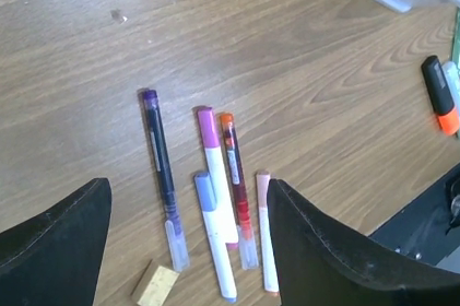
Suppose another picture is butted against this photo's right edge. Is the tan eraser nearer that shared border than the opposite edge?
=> no
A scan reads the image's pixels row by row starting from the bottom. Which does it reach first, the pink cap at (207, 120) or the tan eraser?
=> the tan eraser
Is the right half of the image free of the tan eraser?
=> yes
